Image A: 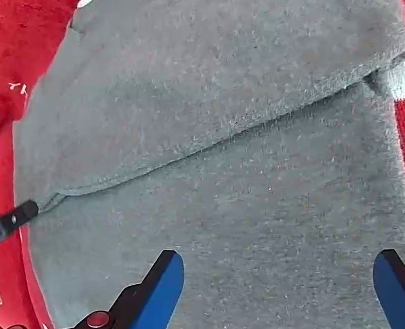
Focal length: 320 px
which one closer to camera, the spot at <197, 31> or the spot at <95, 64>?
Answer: spot at <197, 31>
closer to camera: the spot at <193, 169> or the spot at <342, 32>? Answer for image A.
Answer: spot at <342, 32>
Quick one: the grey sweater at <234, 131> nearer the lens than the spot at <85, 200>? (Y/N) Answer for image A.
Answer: Y
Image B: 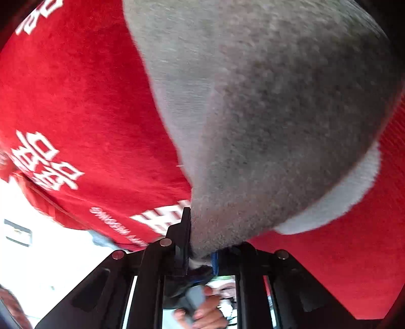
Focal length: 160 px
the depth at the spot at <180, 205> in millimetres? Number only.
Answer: 571
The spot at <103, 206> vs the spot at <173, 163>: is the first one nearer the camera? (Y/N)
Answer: N
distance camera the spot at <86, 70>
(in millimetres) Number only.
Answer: 166
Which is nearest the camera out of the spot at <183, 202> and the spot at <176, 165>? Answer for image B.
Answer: spot at <176, 165>
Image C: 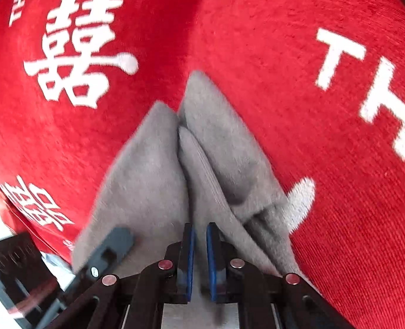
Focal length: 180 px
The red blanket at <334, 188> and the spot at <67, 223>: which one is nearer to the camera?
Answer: red blanket at <334, 188>
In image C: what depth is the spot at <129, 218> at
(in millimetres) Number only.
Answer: 127
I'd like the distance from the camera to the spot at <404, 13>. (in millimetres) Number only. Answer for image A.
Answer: 112
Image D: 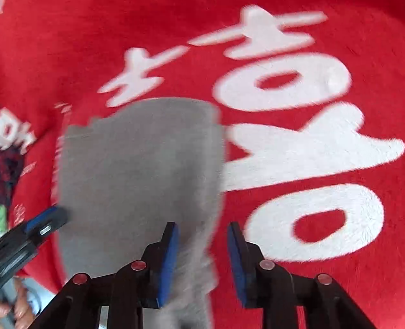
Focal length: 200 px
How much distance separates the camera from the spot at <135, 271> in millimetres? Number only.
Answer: 71
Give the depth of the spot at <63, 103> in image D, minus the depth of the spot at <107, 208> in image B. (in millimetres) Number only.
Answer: -120
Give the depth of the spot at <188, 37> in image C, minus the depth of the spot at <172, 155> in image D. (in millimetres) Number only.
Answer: 32
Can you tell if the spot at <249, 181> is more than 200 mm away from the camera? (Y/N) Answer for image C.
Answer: N
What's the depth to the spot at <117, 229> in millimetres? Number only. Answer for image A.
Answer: 225
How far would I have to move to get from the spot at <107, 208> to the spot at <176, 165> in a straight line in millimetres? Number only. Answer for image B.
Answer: 314
